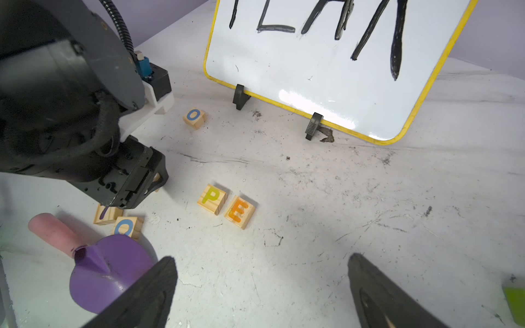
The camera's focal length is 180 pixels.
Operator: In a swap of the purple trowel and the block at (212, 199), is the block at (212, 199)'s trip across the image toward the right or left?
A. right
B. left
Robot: B
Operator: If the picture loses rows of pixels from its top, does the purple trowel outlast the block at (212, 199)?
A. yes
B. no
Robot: A
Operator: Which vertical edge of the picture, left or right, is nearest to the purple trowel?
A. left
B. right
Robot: A
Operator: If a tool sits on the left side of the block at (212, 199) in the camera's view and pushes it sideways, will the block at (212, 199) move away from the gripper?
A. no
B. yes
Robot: A
